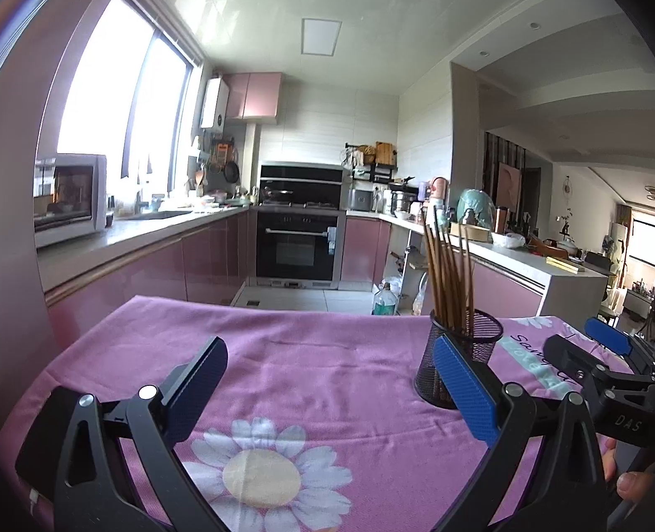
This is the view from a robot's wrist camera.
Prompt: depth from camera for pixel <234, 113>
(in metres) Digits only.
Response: 2.207

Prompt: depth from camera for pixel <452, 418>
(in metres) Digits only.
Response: 0.216

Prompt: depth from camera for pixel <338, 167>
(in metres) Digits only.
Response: 2.644

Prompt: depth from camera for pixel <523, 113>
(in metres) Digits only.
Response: 1.861

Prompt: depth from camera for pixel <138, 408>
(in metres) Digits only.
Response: 0.051

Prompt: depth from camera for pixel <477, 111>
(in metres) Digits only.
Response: 1.535

